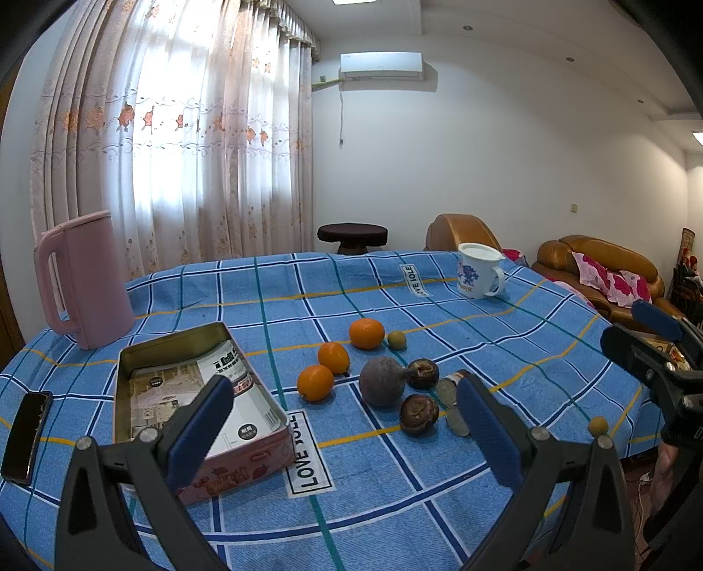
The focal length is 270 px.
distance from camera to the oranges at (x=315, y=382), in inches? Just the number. 10.2
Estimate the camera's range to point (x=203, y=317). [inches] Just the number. 16.5
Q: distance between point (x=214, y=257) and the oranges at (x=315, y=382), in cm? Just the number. 138.6
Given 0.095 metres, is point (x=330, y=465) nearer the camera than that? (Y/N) N.
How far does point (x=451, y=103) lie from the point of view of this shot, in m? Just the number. 1.934
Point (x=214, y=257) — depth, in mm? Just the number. 1401
